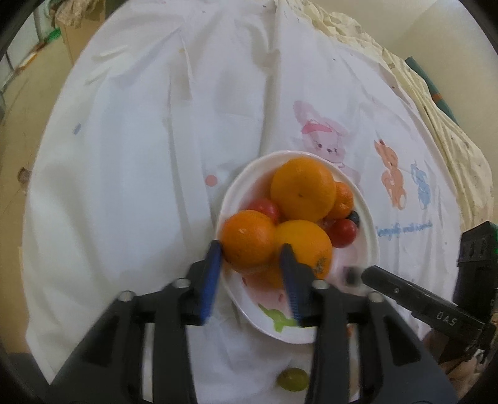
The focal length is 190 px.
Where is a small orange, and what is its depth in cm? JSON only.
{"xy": [303, 185], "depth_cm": 15.9}
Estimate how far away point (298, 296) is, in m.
0.069
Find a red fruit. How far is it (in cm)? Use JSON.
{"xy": [263, 205], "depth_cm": 16.2}
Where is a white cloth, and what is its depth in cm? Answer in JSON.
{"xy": [180, 91], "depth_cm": 17.0}
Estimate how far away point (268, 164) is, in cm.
18.2
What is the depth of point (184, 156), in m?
0.158
